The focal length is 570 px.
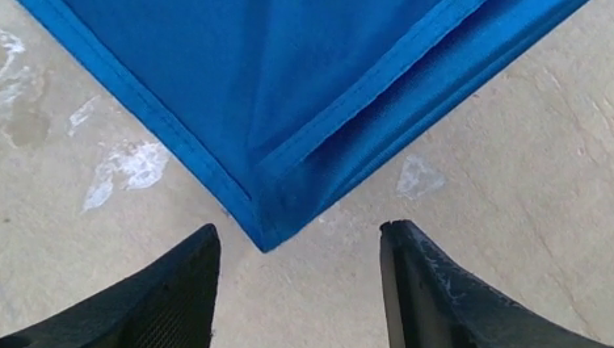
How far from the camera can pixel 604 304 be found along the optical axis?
229 millimetres

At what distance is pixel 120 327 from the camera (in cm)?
8.5

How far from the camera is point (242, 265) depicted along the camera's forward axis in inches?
7.99

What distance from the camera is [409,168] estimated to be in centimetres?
19.4

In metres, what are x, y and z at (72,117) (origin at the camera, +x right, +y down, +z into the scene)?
(-0.071, -0.017, 0.175)

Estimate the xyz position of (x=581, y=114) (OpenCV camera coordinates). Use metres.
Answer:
(0.097, -0.021, 0.192)

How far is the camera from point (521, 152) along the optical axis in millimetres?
196

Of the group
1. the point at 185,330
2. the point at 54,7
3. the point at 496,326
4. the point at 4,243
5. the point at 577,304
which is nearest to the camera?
the point at 496,326

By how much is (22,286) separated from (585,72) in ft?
0.671

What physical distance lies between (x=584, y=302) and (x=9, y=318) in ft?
0.711

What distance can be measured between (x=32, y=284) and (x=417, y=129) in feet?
0.456

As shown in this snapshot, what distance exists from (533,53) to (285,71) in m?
0.083

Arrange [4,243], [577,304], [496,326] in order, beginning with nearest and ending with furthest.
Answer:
[496,326] < [4,243] < [577,304]

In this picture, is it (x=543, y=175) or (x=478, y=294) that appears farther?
(x=543, y=175)

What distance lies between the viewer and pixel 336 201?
0.192 m

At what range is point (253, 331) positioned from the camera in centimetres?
21.5

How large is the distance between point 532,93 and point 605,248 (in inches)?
2.99

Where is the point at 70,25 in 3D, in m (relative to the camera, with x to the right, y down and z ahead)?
(-0.066, -0.042, 0.160)

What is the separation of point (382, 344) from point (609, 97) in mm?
125

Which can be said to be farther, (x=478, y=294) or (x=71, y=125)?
(x=71, y=125)

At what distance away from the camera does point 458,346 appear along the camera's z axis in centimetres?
8.1

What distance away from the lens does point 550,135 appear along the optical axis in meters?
0.194

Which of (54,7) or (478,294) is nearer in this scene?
(478,294)
